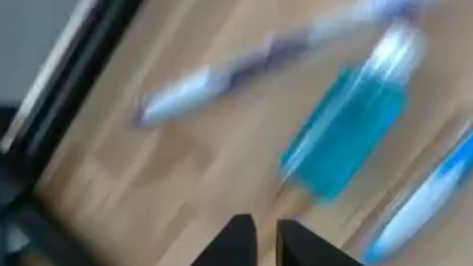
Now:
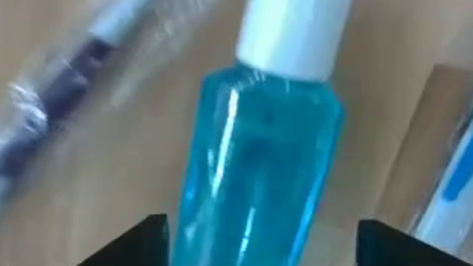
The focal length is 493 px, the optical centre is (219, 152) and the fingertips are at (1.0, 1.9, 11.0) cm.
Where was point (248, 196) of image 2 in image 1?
[342, 130]
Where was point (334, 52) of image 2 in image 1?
[409, 75]
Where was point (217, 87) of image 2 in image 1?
[351, 74]
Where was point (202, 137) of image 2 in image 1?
[333, 96]
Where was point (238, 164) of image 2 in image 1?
[345, 112]
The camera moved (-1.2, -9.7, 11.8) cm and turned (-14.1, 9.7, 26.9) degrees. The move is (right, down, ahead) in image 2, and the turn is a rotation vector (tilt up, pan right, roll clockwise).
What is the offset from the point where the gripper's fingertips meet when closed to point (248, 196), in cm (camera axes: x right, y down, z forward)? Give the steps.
In image 1: (342, 130)
Lens distortion: small
Corrected for the turn = (342, 130) rotated by (14.1, -9.7, -26.9) degrees = (210, -26)
Shift in y = -26 - 196 = -222 px
Pixels from centre = -26 - 152 = -178 px
Depth = (focal length * move down - pixels from centre * move ahead) / shift = (493 * (-9.7) - (-178) * 11.8) / (-222) = (-4782.1 - (-2100.4)) / (-222) = -2681.7 / (-222) = 12.1 cm
Right of the camera = (x - centre x) * depth / focal length = (248 - 219) * 12.1 / 493 = 0.7 cm
Down from the camera = (y - centre y) * depth / focal length = (196 - 152) * 12.1 / 493 = 1.1 cm
From the fingertips = (right, down, depth) - fingertips = (0.7, 1.1, 12.1) - (1.0, 1.9, 11.0) = (-0.3, -0.8, 1.1) cm
If I closed now, would that point be between the fingertips? maybe
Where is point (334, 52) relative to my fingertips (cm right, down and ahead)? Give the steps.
In image 1: (409, 75)
Lens distortion: small
Corrected for the turn = (409, 75) rotated by (14.1, -9.7, -26.9) degrees = (248, -111)
Shift in y = -111 - 52 = -163 px
Pixels from centre = -111 - 152 = -263 px
Depth = (focal length * move down - pixels from centre * move ahead) / shift = (493 * (-9.7) - (-263) * 11.8) / (-163) = (-4782.1 - (-3103.4)) / (-163) = -1678.7 / (-163) = 10.3 cm
Right of the camera = (x - centre x) * depth / focal length = (334 - 219) * 10.3 / 493 = 2.4 cm
Down from the camera = (y - centre y) * depth / focal length = (52 - 152) * 10.3 / 493 = -2.1 cm
From the fingertips = (right, down, depth) - fingertips = (2.4, -2.1, 10.3) - (1.0, 1.9, 11.0) = (1.4, -4.0, -0.7) cm
If I closed now, would that point be between the fingertips? no
